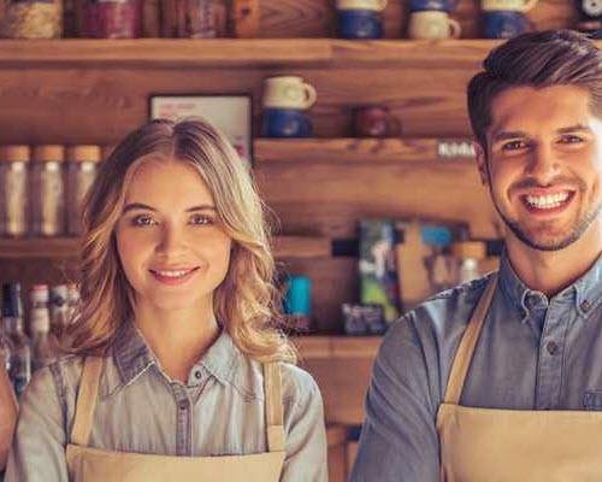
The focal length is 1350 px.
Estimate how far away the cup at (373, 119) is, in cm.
325.2
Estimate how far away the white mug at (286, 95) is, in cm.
316.6
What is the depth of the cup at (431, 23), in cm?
316.4
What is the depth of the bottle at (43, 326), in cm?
301.0
